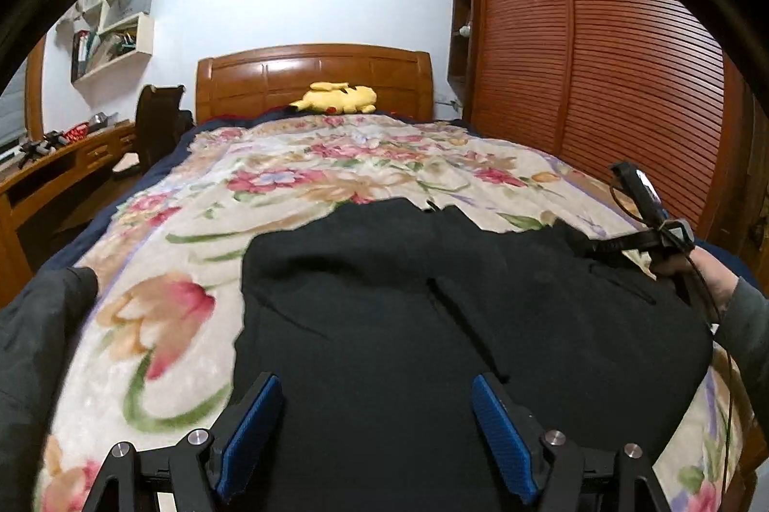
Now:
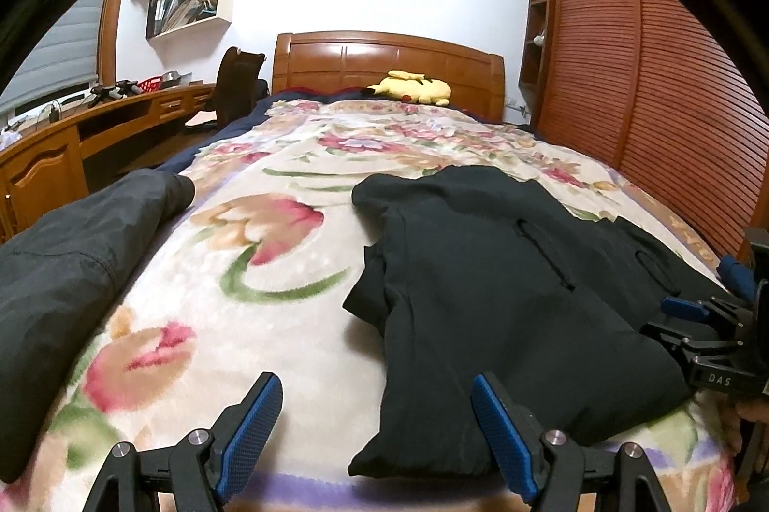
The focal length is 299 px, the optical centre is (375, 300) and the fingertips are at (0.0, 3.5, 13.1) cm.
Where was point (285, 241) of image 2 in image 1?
[175, 345]
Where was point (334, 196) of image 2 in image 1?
[229, 268]
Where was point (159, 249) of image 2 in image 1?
[72, 362]
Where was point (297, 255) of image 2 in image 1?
[186, 363]
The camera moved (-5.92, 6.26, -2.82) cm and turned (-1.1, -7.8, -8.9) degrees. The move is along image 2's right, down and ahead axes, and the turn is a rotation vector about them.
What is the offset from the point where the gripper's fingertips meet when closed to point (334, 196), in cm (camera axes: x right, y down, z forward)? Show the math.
Match in image 1: (229, 268)
Lens distortion: too large to triangulate
Estimated depth: about 34.1 cm
Right of the camera: about -4.9 cm
Down from the camera: about -12.6 cm
Offset = (right, down, depth) - fingertips = (-4.9, -12.6, 34.1) - (0.0, 3.5, 13.1) = (-4.9, -16.1, 21.0) cm
Between the fingers? no
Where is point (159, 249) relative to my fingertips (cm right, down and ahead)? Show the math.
Match in image 1: (72, 362)
Lens distortion: too large to triangulate
Estimated depth: about 23.6 cm
Right of the camera: about -21.3 cm
Down from the camera: about -5.0 cm
Offset = (right, down, depth) - fingertips = (-21.3, -5.0, 23.6) - (0.0, 3.5, 13.1) = (-21.3, -8.5, 10.5) cm
Between the fingers? no
